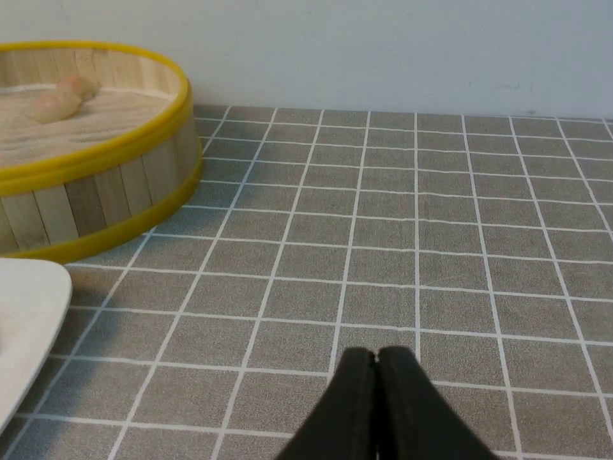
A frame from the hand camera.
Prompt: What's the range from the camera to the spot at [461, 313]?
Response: 33.5 cm

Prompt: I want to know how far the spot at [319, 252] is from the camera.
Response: 38.4 cm

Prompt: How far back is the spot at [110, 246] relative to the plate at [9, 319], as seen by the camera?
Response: 5.9 cm

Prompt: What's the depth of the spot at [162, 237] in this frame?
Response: 39.9 cm

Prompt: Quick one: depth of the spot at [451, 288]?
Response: 35.3 cm

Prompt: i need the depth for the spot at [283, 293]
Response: 35.2 cm

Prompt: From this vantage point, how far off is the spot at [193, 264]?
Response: 37.4 cm

